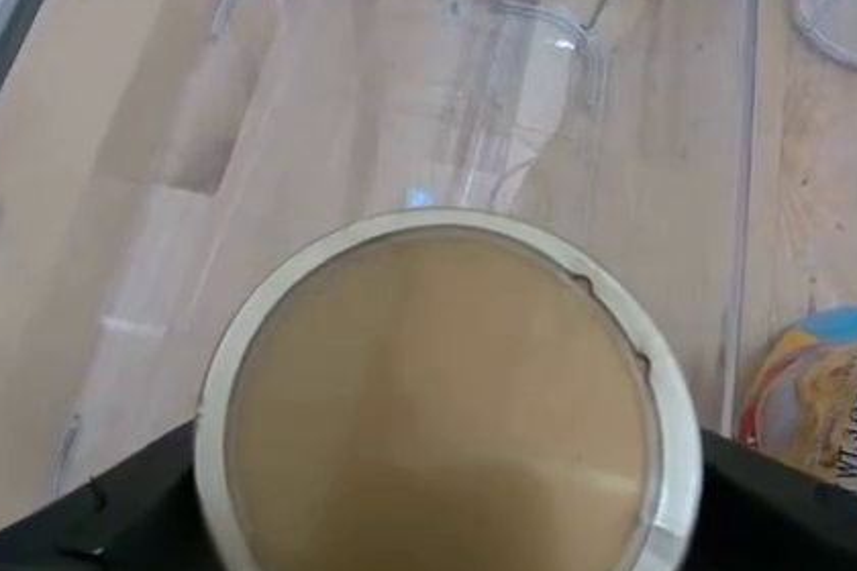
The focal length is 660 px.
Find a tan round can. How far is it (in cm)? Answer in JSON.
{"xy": [451, 459], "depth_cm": 7.7}
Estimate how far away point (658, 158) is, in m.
0.231
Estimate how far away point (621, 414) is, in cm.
7.7
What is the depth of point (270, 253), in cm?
22.0
